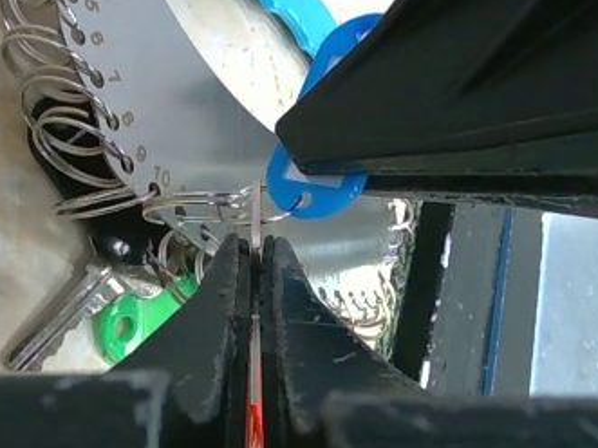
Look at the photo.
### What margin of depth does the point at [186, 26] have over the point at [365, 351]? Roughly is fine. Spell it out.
Twelve centimetres

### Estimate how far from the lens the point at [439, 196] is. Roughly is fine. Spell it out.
Fourteen centimetres

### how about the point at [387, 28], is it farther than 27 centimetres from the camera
No

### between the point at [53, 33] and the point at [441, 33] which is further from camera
The point at [53, 33]

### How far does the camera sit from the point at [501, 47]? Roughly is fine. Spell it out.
Twelve centimetres

